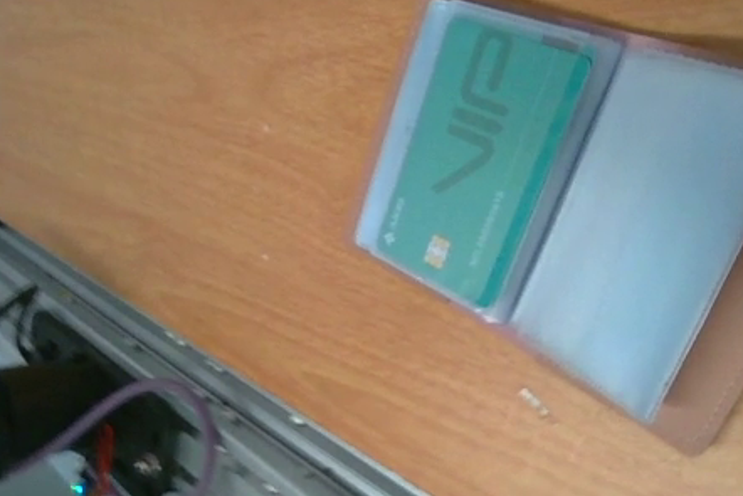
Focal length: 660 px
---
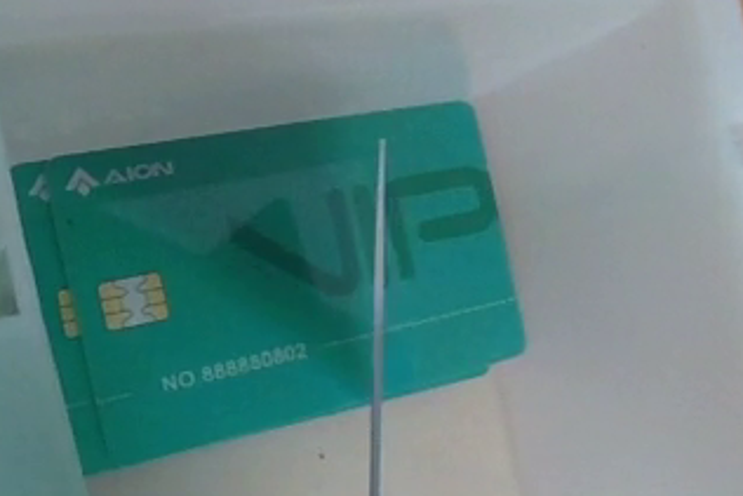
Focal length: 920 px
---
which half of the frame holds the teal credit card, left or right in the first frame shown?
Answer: right
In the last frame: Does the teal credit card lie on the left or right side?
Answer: left
